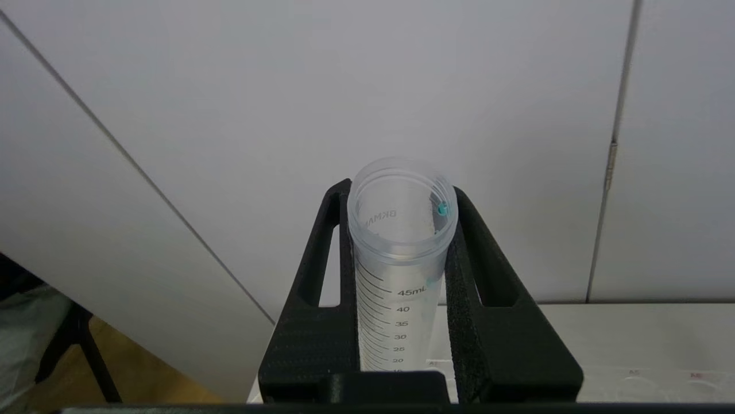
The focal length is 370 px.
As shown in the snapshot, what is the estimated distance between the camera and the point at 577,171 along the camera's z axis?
28.8 centimetres

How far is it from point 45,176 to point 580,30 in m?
0.536

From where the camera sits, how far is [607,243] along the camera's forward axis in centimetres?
33.7

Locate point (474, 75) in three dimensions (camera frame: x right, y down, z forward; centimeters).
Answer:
(7.4, -8.6, 24.9)

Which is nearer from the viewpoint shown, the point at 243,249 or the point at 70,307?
the point at 243,249

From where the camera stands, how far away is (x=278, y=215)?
1.258ft

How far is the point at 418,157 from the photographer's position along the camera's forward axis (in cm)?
30.4

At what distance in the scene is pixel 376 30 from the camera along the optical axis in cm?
23.8

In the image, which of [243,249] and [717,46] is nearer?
[717,46]

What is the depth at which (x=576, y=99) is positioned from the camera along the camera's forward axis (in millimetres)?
249

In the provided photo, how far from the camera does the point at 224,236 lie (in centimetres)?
42.8

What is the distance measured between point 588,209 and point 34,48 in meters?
0.474

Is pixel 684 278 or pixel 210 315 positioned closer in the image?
pixel 684 278

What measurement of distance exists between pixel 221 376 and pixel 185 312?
326 millimetres

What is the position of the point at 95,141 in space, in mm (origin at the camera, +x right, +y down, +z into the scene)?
(-262, -61, 358)

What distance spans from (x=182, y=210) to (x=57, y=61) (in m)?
0.171

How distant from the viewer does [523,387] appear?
6.2cm
